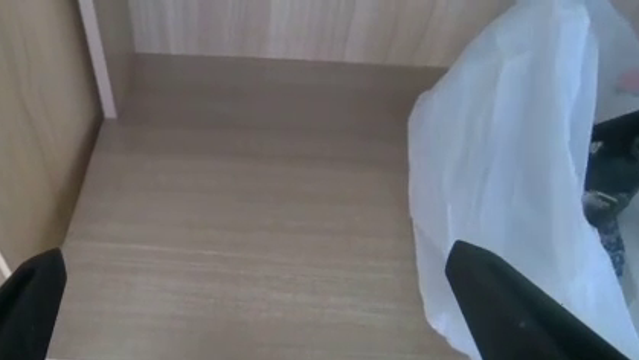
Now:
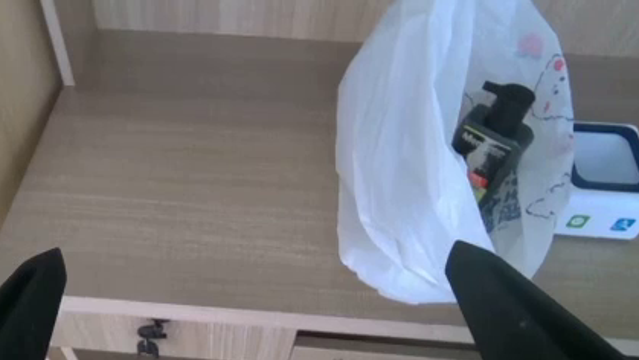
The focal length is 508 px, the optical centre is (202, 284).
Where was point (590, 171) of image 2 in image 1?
out of view
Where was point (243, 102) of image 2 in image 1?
[299, 136]
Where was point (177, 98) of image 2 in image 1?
[228, 131]
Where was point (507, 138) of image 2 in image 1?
[613, 188]
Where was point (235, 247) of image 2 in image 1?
[307, 307]
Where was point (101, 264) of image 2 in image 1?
[162, 328]
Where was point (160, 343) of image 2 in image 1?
out of view
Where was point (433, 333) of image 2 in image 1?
out of view
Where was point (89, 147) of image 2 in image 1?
[138, 189]
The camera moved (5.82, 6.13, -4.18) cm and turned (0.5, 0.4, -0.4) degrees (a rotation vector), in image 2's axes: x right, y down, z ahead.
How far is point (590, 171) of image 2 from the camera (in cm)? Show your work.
In image 1: out of view, so can't triangulate
Estimated depth ≈ 48.9 cm
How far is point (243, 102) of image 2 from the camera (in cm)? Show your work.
In image 1: (299, 136)
Lens distortion: small
Corrected for the turn = (299, 136) rotated by (-0.5, -0.4, 0.4) degrees = (296, 142)
Disparity in x = 296 − 243 = 53 px
Pixels from centre = 296 − 202 = 94 px
Depth = (focal length × move right − pixels from centre × move ahead) ÷ disparity = (508 × 5.82 − 94 × (-4.18)) ÷ 53 = (2956.56 − (-392.92)) ÷ 53 = 3349.48 ÷ 53 = 63.2 cm
